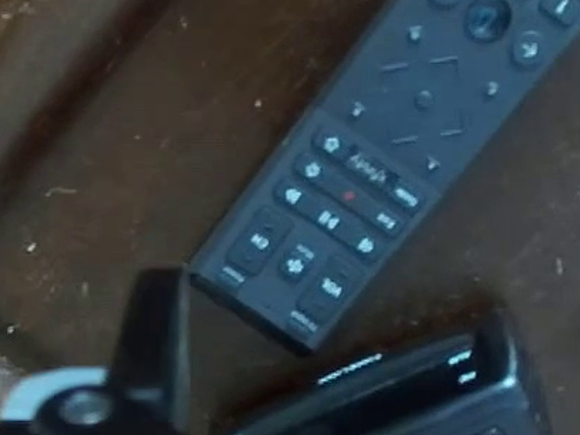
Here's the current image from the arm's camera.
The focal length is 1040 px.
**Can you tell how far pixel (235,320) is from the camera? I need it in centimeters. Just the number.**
32.1

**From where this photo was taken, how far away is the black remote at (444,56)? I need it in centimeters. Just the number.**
27.6

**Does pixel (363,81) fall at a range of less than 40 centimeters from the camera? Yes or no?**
yes

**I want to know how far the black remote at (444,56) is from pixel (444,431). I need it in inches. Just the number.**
4.0

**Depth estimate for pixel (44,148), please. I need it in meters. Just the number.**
0.304

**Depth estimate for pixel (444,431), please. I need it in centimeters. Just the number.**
28.9

